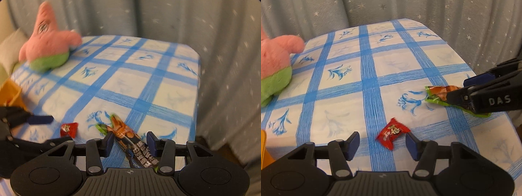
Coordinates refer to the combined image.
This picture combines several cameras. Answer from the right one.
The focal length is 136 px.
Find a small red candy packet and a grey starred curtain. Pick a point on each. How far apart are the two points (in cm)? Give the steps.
Small red candy packet: pixel (392, 131), depth ≈ 16.0 cm
Grey starred curtain: pixel (404, 2), depth ≈ 42.2 cm
Difference in the image plane ≈ 42.8 cm
Depth difference = 42.2 - 16.0 = 26.2 cm
Straight-line distance = sqrt(difference in the image plane^2 + depth difference^2) = sqrt(42.8^2 + 26.2^2) = 50.2 cm
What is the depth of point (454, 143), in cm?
8.7
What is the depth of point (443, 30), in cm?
56.5
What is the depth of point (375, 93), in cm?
21.7
